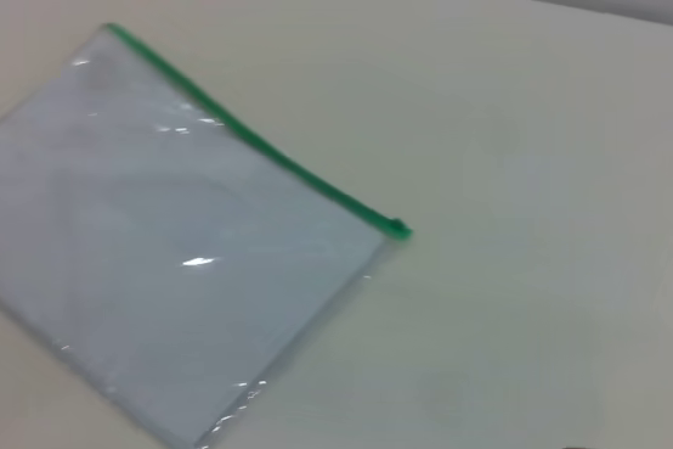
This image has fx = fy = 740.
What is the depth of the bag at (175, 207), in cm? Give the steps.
Physical span ≈ 22.7 cm
Edge pixels: (54, 351), (243, 128)
Apparent span = √((243 - 54)² + (351 - 128)²) = 292 px
Depth = focal length · physical span / apparent span = 740 · 22.7 / 292 = 57.5 cm
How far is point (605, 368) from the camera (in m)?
0.516
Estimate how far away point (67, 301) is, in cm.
51.4
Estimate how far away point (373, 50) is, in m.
0.655
